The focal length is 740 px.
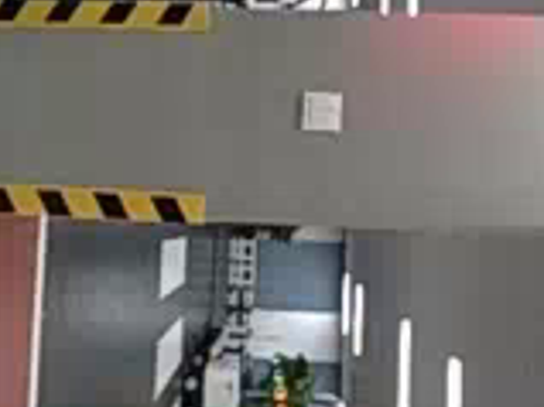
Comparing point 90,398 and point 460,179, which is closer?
point 460,179

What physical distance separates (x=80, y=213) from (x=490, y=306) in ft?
11.846

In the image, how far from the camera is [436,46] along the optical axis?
2.328m

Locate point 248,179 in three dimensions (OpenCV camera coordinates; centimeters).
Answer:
(-7.8, -7.7, 230.2)

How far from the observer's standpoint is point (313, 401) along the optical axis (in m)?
8.119

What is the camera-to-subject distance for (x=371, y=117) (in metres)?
2.313

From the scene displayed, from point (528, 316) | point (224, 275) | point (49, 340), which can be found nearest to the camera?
point (49, 340)

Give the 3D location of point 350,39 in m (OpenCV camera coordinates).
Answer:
(0.245, -0.520, 2.328)

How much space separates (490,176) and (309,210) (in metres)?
0.560

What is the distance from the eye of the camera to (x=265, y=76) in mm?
2319

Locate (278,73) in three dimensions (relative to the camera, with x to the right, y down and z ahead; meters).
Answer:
(0.019, -0.411, 2.320)

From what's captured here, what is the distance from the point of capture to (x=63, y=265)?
3351 millimetres

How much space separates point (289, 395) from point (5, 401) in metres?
5.220

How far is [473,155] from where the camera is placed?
230.6cm

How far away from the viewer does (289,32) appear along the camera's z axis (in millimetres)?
2329

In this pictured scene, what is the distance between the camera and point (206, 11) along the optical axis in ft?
7.645

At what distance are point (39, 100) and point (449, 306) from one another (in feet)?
14.919

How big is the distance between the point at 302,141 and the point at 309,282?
5.912 meters

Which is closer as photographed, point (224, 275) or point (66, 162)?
point (66, 162)

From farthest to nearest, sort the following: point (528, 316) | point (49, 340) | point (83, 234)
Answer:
point (528, 316) → point (83, 234) → point (49, 340)

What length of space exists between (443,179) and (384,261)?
5308 mm

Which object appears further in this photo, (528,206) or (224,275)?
(224,275)

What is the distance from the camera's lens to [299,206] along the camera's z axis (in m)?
2.298
